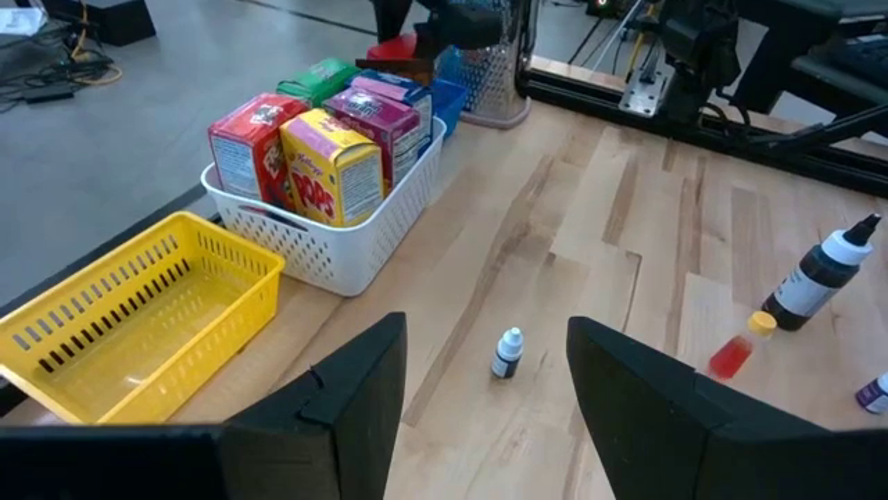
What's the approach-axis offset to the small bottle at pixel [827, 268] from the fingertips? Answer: About 23.4cm.
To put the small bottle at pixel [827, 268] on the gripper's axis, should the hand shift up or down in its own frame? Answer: Down.
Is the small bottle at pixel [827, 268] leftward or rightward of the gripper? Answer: Right.
